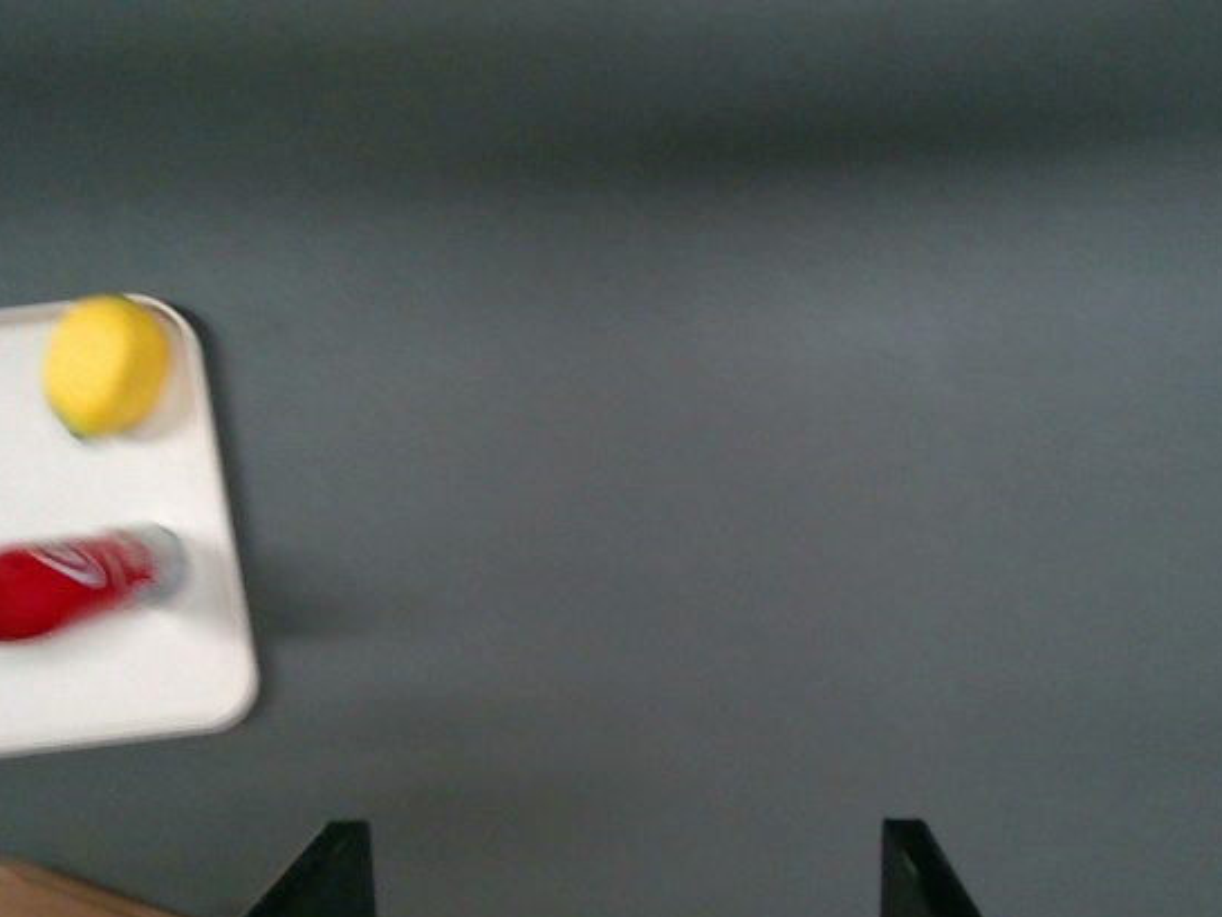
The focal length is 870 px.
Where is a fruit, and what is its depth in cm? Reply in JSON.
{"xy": [106, 359], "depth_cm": 48.9}
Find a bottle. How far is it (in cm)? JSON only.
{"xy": [21, 593], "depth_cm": 41.8}
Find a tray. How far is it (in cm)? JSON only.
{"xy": [164, 671], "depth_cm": 54.5}
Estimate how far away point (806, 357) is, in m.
0.536
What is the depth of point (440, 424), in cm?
53.8
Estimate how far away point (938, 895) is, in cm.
11.1
